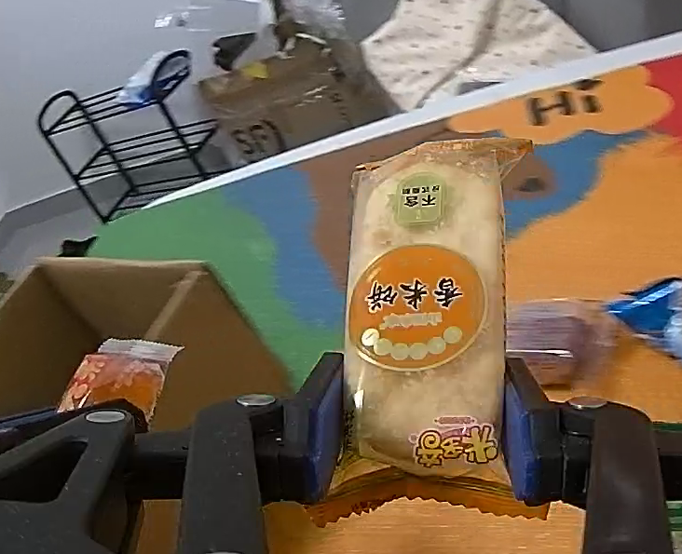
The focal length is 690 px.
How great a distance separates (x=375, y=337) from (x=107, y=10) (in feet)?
7.480

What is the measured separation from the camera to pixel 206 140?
207.1 centimetres

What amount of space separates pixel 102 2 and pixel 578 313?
219.0 centimetres

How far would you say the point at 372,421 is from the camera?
4.98 inches

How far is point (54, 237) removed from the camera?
2.652 m

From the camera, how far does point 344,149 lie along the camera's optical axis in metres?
0.558

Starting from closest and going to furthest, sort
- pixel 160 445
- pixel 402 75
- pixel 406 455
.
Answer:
pixel 160 445 → pixel 406 455 → pixel 402 75

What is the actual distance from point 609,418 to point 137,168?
2551 mm

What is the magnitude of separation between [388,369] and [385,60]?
0.933 m

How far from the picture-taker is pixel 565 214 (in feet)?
1.258

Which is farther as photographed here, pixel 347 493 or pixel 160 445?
pixel 347 493

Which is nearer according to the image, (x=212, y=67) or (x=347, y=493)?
(x=347, y=493)

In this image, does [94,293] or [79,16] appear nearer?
[94,293]

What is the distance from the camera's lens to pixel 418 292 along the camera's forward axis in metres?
0.135

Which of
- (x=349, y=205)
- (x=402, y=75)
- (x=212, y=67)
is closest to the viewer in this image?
(x=349, y=205)

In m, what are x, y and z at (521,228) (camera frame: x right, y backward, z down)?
(0.103, -0.391, -0.027)

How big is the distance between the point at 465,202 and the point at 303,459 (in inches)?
2.70

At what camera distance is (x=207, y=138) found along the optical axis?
2070 millimetres

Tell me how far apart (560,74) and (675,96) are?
4.22 inches

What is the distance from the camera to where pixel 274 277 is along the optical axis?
18.22 inches

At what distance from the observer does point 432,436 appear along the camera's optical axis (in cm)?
12.2

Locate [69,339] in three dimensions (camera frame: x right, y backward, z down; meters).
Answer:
(-0.167, -0.405, 0.041)

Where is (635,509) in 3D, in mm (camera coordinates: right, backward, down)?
(31, -68, 26)
